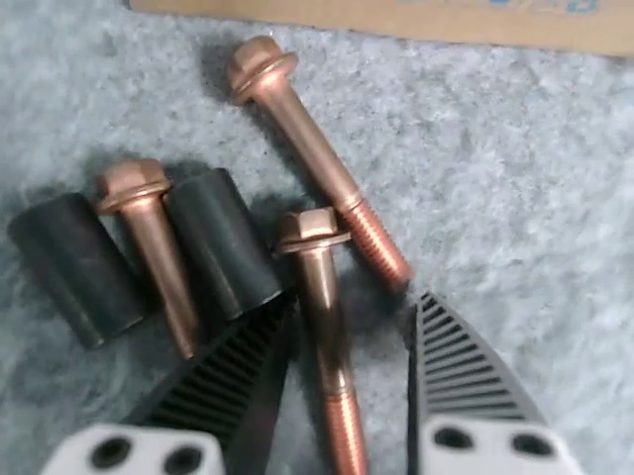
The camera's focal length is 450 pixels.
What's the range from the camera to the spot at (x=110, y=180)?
It's roughly 9.9 cm from the lens.
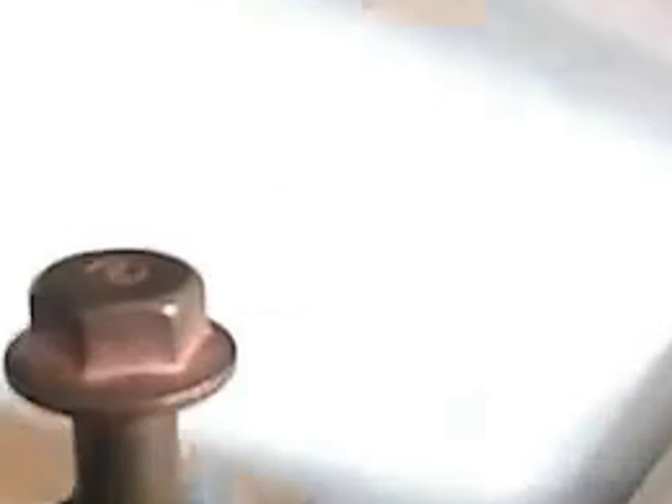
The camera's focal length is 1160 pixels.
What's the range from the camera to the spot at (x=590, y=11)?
It's roughly 54.8 cm from the lens.
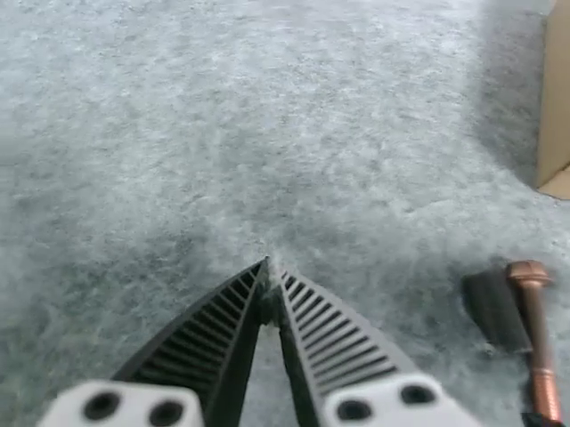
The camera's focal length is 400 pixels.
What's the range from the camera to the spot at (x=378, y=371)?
It's roughly 8.3 cm from the lens.
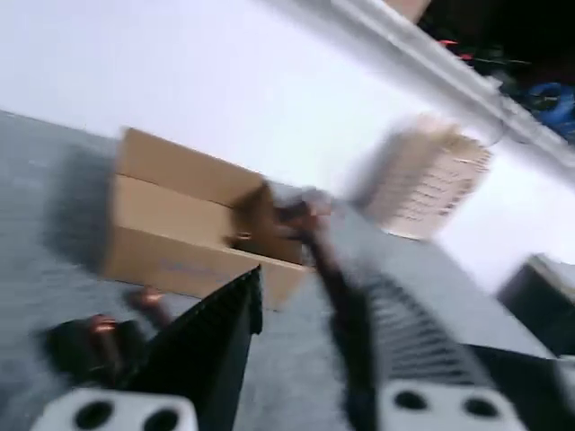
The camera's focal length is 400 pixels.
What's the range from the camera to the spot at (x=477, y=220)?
It's roughly 90.6 cm from the lens.
